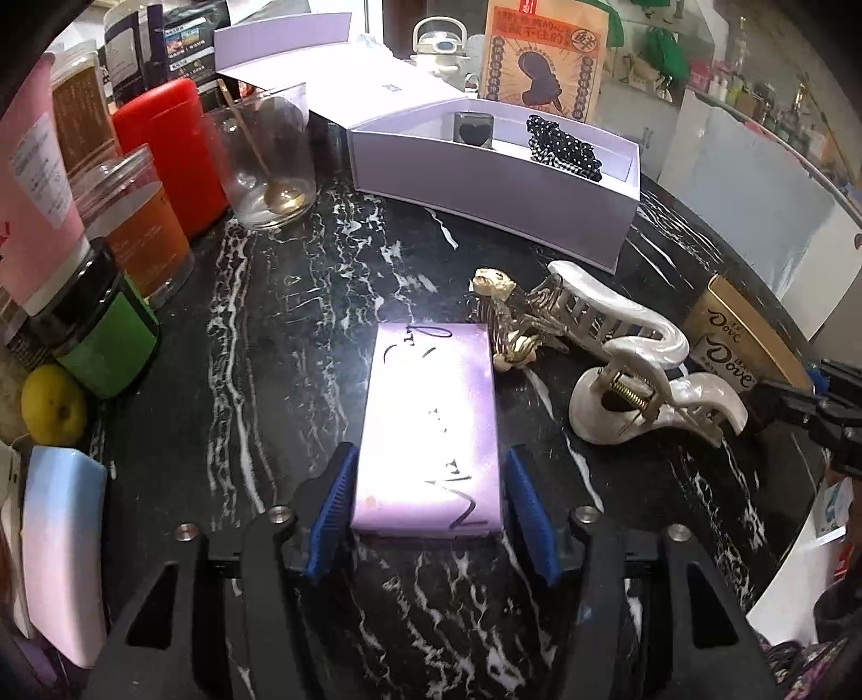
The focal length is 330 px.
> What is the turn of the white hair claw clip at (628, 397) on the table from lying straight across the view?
39 degrees
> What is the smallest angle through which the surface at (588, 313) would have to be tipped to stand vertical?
14 degrees
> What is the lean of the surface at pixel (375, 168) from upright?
1 degree
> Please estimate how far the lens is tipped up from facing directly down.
37 degrees
